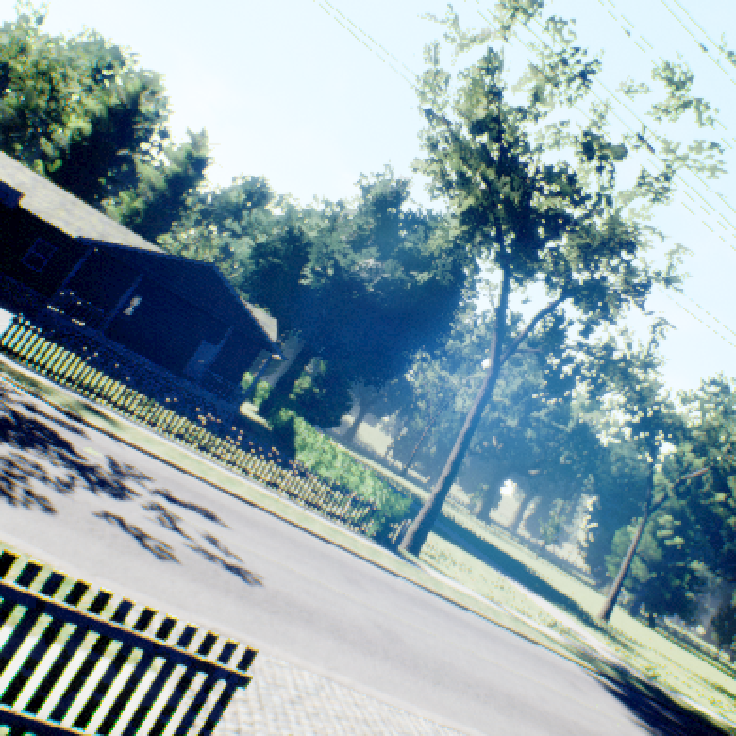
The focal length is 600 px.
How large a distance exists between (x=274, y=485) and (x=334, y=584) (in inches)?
298

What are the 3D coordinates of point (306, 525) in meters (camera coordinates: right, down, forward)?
(-1.71, 4.60, 19.09)

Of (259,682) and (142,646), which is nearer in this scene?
(142,646)

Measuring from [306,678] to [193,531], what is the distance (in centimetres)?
472

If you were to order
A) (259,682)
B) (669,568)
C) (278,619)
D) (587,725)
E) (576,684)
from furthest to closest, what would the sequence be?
(669,568), (576,684), (587,725), (278,619), (259,682)

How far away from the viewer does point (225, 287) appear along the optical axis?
104 ft

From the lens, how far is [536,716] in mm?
13508

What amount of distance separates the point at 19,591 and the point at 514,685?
12757 millimetres

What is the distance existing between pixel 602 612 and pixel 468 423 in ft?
89.5

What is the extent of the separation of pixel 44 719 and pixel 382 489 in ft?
61.2

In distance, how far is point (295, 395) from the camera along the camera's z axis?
59442mm

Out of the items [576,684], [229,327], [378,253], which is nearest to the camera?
[576,684]

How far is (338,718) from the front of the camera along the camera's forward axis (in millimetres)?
8600

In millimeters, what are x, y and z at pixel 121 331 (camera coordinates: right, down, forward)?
(-12727, -2161, 33319)

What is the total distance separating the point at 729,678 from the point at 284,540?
206 feet

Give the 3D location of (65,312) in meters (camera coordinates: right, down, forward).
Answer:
(-14.01, -2.83, 29.94)

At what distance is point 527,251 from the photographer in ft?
81.8

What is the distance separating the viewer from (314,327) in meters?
50.3

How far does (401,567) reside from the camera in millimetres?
20953

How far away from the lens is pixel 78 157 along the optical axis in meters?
63.2

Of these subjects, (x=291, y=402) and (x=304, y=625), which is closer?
(x=304, y=625)

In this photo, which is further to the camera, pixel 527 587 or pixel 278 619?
pixel 527 587

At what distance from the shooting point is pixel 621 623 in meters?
51.1
